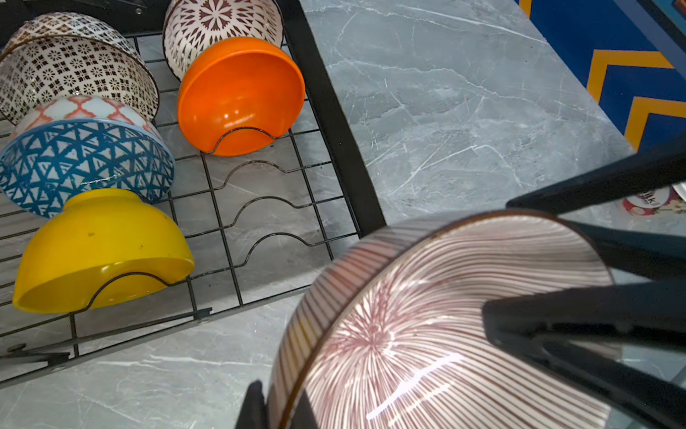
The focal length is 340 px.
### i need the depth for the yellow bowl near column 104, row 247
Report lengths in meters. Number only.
0.169

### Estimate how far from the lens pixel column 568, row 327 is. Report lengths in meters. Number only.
0.110

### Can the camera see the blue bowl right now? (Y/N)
Y

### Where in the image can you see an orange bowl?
column 239, row 95

